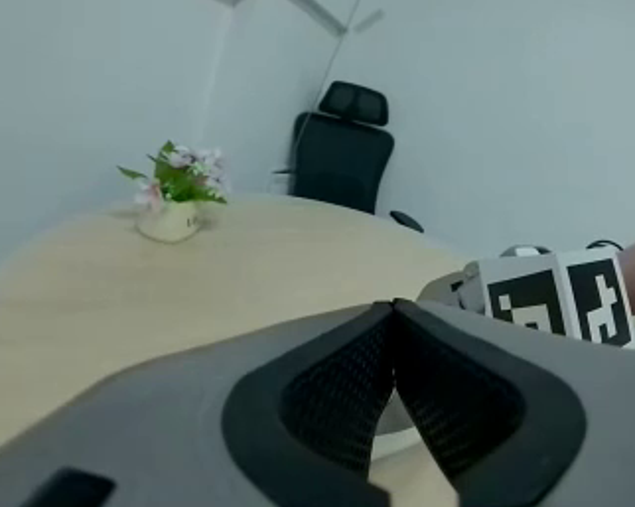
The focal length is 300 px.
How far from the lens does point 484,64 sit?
1054 mm

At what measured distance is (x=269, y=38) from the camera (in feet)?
3.115

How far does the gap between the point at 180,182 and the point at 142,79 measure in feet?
1.667

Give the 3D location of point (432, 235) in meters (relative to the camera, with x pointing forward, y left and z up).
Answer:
(1.479, -0.588, 0.072)

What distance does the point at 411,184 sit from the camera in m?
1.435

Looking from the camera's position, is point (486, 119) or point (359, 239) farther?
point (486, 119)

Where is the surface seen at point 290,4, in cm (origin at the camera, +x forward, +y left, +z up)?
(92.0, 15.3, 95.8)

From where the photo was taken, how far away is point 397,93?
4.255 feet

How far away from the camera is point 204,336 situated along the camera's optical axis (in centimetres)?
40.5

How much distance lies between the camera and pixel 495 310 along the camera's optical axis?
16.1 cm

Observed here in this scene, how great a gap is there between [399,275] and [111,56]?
36.88 inches

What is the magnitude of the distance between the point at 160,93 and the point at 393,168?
1097 mm

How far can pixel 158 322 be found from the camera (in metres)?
0.405

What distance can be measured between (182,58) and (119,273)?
29.81 inches

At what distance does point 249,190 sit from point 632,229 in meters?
1.854

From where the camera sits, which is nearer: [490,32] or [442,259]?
[442,259]

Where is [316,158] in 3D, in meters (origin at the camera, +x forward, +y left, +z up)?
(1.403, 0.014, 0.451)

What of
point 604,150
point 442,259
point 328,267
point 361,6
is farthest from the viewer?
point 361,6

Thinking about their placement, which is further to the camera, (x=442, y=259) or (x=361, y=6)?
(x=361, y=6)

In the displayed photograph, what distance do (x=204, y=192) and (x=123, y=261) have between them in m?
0.187

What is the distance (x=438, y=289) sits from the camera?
247 millimetres

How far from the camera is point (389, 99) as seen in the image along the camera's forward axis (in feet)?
4.348

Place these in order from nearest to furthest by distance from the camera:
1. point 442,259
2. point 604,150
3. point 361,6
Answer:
point 442,259 < point 604,150 < point 361,6
